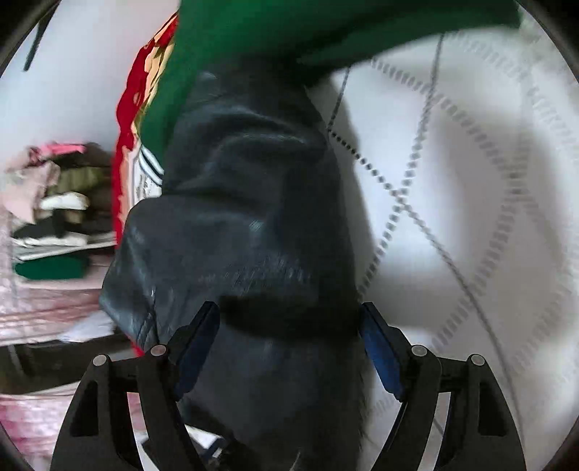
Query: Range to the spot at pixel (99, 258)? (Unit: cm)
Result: 101.7 centimeters
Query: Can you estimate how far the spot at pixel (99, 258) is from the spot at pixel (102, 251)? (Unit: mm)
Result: 57 millimeters
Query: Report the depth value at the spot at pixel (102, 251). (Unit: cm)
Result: 101.9 centimeters
